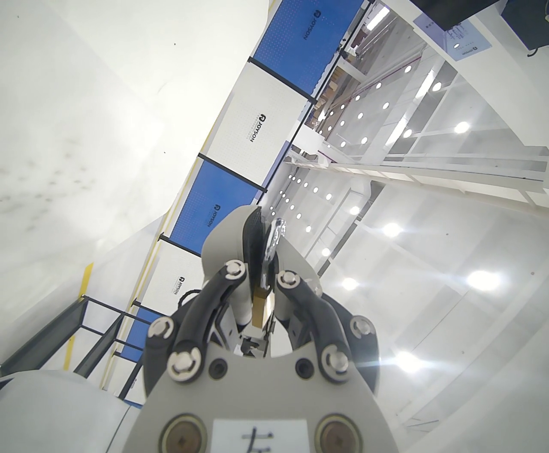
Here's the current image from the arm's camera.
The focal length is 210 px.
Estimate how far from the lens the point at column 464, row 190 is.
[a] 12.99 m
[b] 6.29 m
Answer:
b
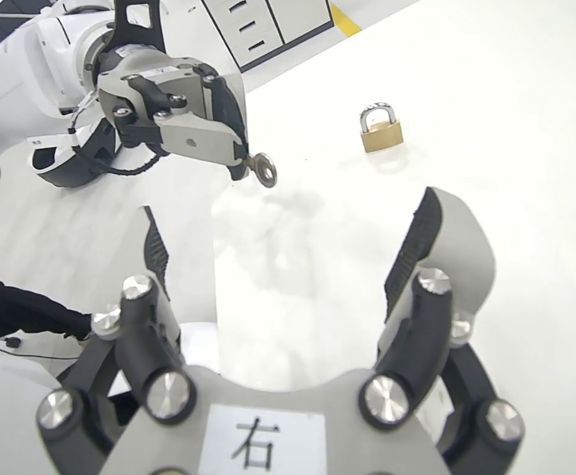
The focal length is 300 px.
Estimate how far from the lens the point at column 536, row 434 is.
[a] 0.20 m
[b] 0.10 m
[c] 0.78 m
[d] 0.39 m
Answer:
a
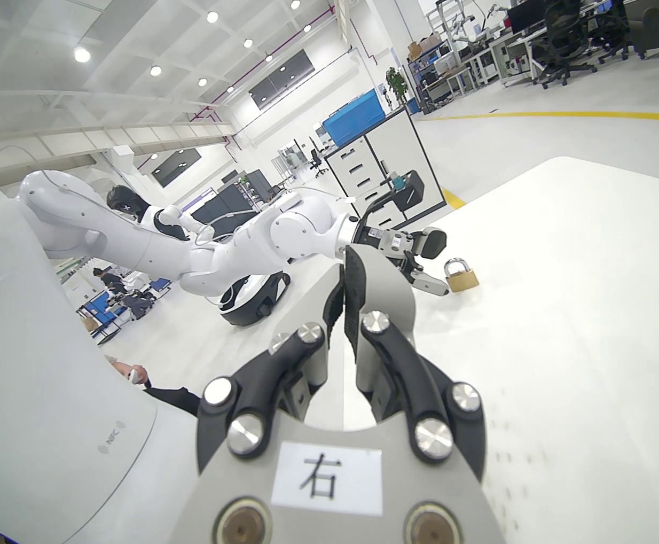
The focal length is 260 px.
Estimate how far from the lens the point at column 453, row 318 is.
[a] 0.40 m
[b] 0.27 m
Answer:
a
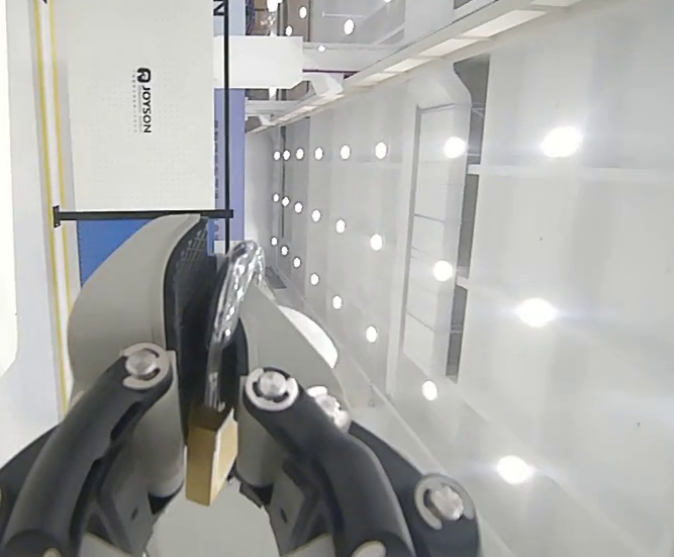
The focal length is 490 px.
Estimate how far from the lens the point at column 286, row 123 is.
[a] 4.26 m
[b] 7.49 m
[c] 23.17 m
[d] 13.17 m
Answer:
d
